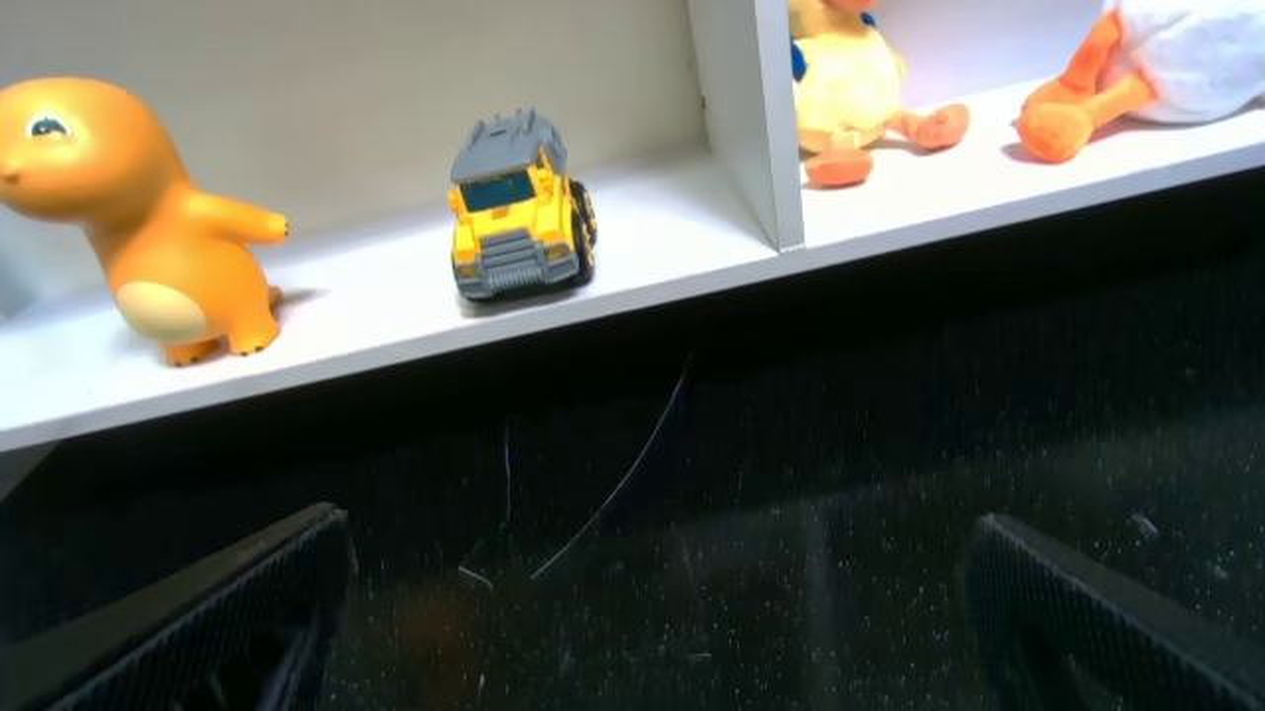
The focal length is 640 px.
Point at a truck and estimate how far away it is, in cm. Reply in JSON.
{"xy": [518, 208], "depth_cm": 28.9}
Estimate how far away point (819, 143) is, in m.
0.34
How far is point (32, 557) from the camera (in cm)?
38.3
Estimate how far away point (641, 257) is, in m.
0.32
